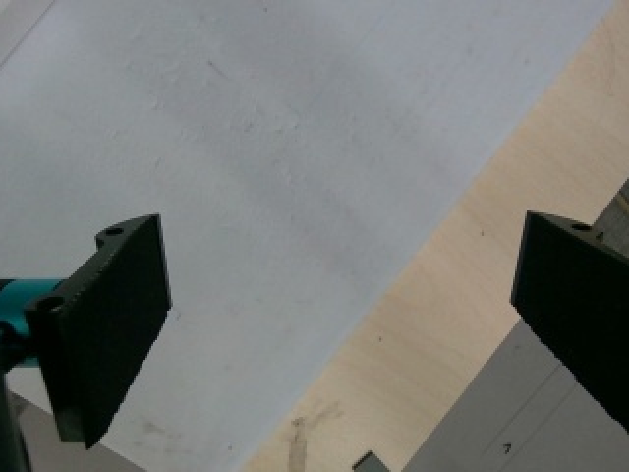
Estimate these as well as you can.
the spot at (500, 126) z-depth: 29.6 centimetres
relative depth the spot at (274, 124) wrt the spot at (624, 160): -6.7 centimetres
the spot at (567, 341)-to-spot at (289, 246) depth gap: 18.9 centimetres
